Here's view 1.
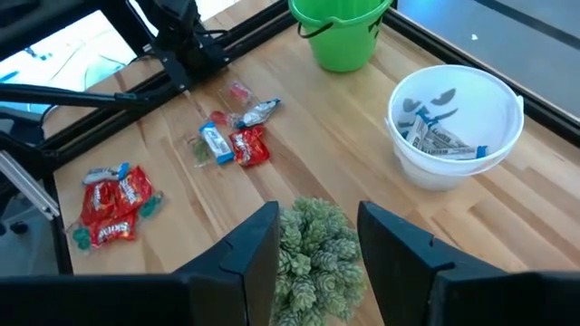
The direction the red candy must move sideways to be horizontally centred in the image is right.
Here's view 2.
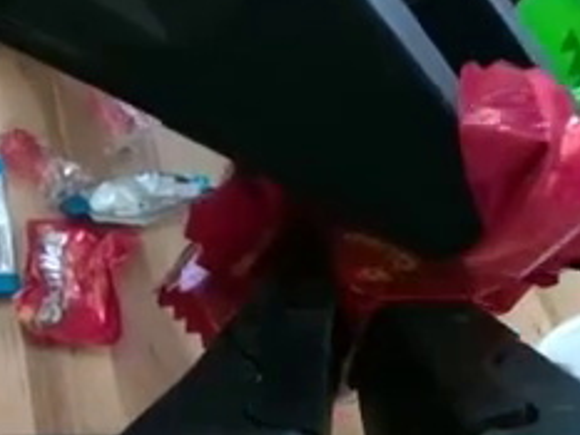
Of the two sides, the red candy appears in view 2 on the left.
